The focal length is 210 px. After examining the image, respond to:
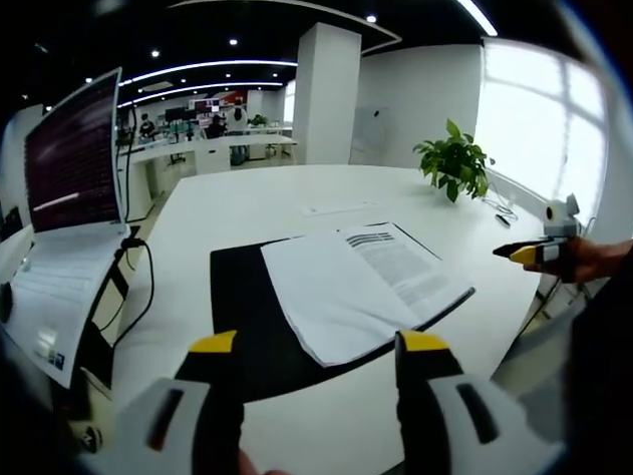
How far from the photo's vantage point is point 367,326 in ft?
0.93

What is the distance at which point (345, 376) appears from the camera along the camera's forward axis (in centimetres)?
22.4

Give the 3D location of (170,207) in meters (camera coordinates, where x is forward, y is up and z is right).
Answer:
(0.596, 0.102, -0.504)

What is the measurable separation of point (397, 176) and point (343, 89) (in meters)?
2.16

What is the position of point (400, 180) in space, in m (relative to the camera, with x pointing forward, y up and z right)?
(1.068, 0.311, 0.462)

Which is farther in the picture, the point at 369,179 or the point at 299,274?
the point at 369,179

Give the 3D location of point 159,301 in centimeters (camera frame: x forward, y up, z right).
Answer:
(28.3, -11.2, -27.6)

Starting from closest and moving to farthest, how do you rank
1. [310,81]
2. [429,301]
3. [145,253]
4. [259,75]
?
1. [429,301]
2. [145,253]
3. [310,81]
4. [259,75]

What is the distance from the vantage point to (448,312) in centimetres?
31.4

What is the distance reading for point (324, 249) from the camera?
1.476ft

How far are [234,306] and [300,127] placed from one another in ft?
9.82

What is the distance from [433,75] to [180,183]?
3.16 metres

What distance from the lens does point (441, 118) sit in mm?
2057

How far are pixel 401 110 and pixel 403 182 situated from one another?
2362 millimetres

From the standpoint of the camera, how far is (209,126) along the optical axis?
3.61 meters

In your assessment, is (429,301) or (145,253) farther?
(145,253)

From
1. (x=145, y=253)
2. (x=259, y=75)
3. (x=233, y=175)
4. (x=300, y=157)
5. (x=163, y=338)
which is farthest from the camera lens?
(x=259, y=75)

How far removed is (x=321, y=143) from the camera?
109.49 inches

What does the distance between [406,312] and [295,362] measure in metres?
0.19

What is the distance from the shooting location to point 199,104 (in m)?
3.54

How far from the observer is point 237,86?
557.3cm

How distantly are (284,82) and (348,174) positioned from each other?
7.08m
